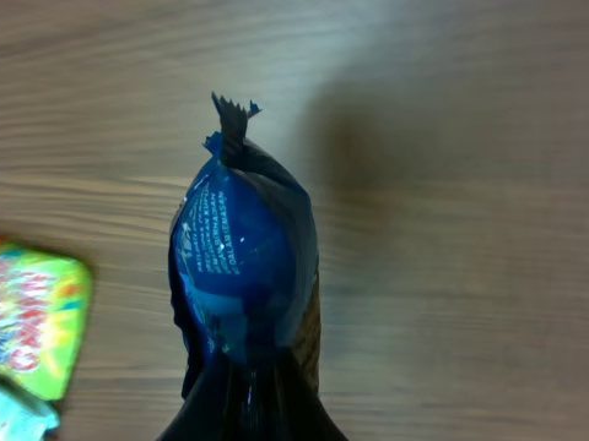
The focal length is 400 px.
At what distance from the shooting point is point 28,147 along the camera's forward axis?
0.27 metres

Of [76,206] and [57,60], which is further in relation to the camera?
[76,206]

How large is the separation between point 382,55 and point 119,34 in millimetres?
162

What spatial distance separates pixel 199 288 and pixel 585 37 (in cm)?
24.9

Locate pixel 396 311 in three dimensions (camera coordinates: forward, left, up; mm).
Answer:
(285, -70, -63)

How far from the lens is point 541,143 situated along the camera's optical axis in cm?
24.2

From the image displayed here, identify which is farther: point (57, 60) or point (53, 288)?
point (53, 288)

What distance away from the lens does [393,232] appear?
0.27 metres

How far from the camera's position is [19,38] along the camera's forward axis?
0.805 ft

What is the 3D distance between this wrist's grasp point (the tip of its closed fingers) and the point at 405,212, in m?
0.19

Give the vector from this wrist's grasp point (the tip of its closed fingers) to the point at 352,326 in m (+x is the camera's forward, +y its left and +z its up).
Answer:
(0.197, -0.051, -0.042)

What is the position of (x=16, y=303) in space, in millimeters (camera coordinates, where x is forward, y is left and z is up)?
(291, 219, -65)

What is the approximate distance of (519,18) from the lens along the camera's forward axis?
0.731 ft

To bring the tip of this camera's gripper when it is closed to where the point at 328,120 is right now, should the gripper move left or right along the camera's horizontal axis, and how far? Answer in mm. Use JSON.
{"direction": "right", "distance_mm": 30}

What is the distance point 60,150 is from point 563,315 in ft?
1.18

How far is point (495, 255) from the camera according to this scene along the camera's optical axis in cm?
26.6

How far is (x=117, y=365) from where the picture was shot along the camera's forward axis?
0.33 meters

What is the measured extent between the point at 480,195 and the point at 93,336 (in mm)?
310

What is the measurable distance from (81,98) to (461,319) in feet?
0.98

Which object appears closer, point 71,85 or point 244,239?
point 244,239

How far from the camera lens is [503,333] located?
0.28 metres

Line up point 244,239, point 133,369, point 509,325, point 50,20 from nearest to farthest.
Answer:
point 244,239
point 50,20
point 509,325
point 133,369

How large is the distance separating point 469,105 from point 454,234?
0.259 ft

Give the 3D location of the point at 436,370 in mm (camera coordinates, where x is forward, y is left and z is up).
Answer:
(297, -101, -108)

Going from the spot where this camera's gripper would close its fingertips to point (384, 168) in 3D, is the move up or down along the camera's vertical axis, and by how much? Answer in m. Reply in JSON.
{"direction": "up", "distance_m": 0.067}

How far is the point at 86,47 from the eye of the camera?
0.24m

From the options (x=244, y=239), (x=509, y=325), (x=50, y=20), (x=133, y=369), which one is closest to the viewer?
(x=244, y=239)
